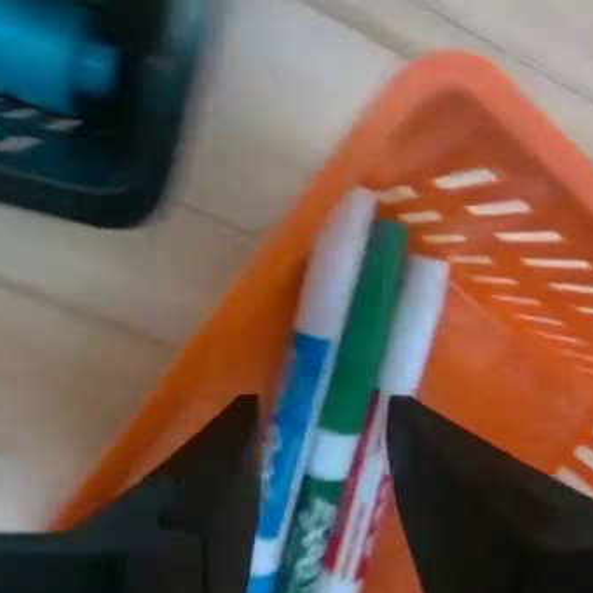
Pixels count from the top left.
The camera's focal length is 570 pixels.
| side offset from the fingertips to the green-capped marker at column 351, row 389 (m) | right: 0.005 |
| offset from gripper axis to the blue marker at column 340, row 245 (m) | right: 0.002, up: 0.032 |
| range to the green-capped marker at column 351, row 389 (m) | 0.109 |
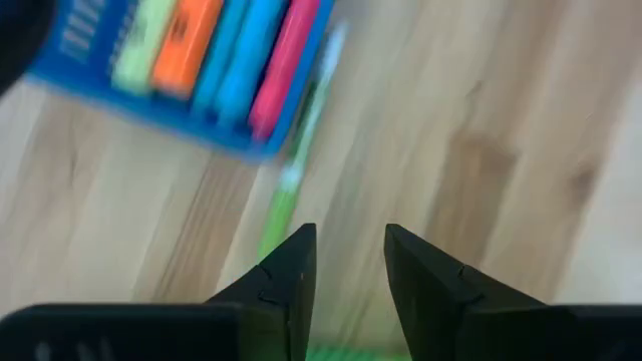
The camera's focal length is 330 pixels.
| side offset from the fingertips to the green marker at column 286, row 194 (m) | left: 0.030 |
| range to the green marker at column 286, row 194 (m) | 0.176 |
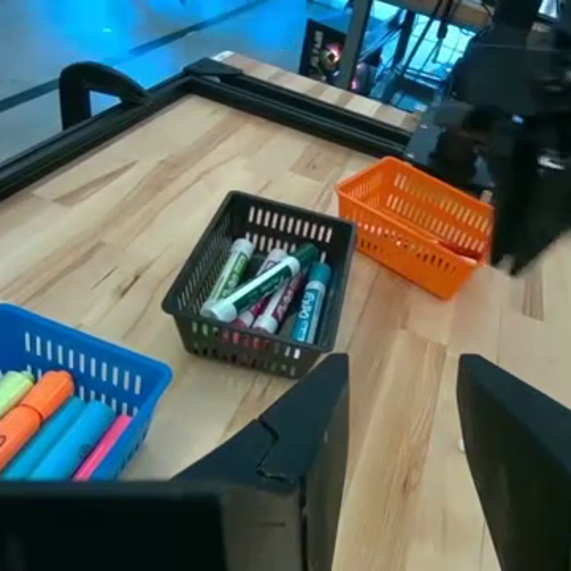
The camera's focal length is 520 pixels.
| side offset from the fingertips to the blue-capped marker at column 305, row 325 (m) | left: 0.053 |
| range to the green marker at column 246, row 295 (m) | 0.378 |
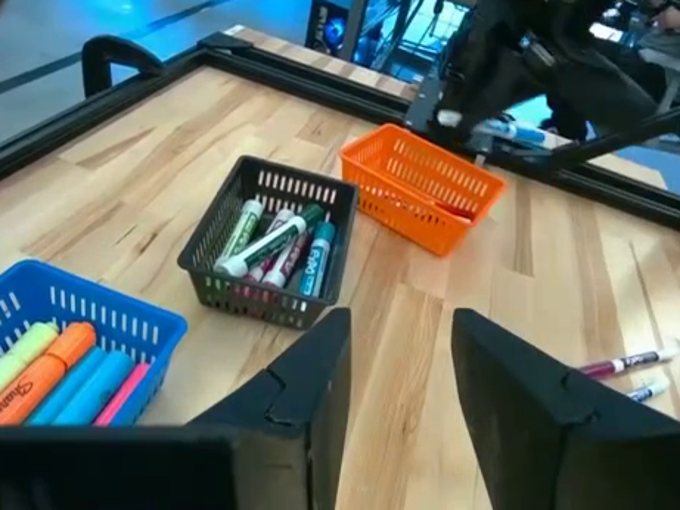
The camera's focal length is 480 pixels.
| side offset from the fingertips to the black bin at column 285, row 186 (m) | left: 0.083 |
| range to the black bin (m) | 0.447 |
